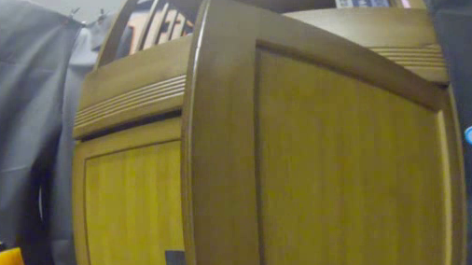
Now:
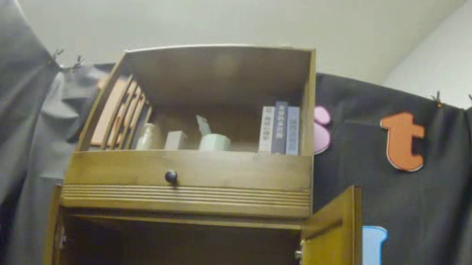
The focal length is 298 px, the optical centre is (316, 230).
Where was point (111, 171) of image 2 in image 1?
[132, 75]
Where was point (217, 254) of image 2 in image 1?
hidden
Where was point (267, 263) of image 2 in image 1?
hidden
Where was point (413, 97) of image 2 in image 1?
out of view
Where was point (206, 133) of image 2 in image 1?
hidden
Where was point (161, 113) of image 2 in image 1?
hidden
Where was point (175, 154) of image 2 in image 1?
hidden
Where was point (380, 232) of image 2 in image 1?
out of view
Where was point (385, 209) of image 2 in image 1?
out of view
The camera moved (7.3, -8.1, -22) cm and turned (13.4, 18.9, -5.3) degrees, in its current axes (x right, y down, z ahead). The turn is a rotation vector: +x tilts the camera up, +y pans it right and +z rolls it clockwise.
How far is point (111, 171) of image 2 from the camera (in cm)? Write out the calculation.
Match in image 1: (132, 75)
Lens distortion: too large to triangulate
Depth ≈ 49.6 cm
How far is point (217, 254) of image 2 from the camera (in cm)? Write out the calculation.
Match in image 1: hidden, so can't triangulate
Depth ≈ 81.5 cm
